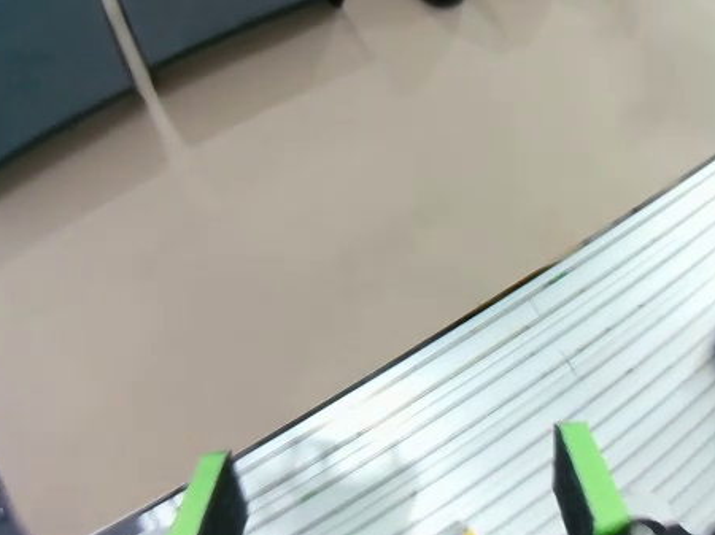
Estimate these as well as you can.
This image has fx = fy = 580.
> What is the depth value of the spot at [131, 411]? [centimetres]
48.6
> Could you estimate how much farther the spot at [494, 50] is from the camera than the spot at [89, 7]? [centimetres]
11.6
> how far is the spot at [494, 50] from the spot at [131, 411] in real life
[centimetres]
53.3
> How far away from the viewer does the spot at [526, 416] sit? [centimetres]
64.2
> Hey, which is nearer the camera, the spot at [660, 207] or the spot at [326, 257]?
spot at [326, 257]
